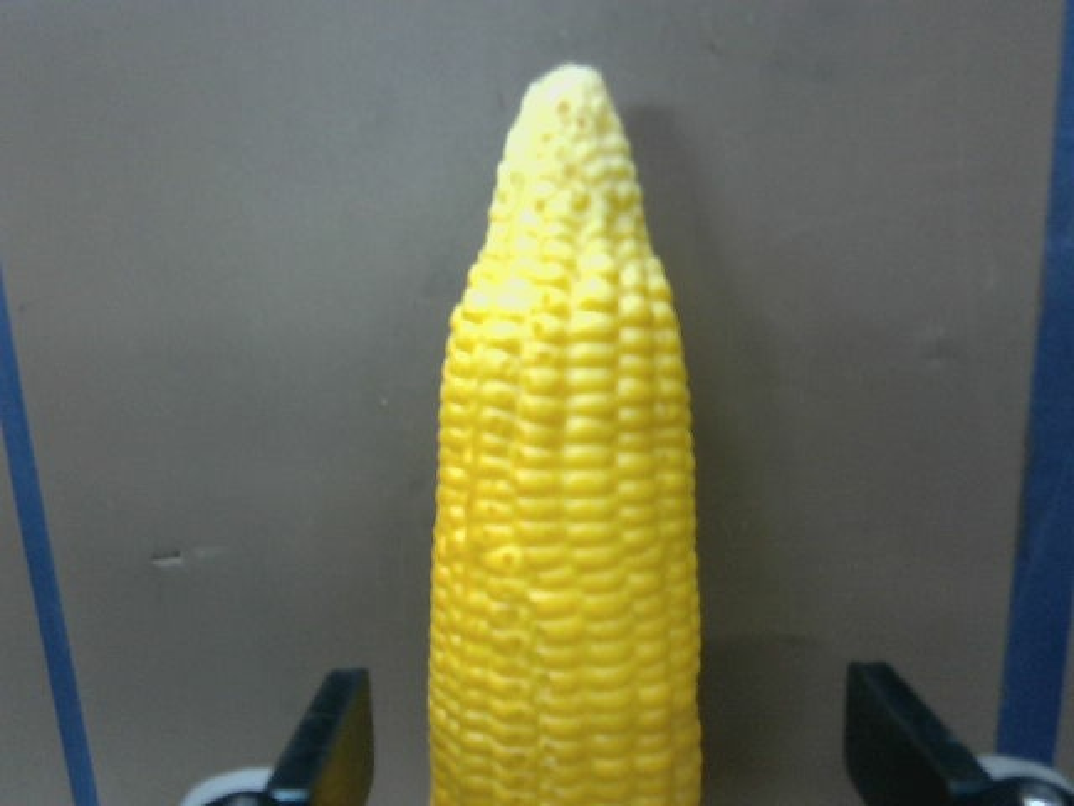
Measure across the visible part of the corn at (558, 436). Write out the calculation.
Physical span ~ 4.0 cm
Edge pixels: (440, 438), (690, 435)
Span in pixels = sqrt((690 - 440)**2 + (438 - 435)**2) = 250 px
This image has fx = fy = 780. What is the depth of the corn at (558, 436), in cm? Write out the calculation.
Depth = focal length * physical span / span in pixels = 780 * 4.0 / 250 = 12.5 cm
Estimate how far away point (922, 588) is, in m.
0.144
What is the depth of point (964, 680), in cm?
14.5
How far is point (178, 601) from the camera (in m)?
0.201
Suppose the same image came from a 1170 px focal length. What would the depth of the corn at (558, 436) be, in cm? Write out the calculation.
Depth = focal length * physical span / span in pixels = 1170 * 4.0 / 250 = 18.7 cm
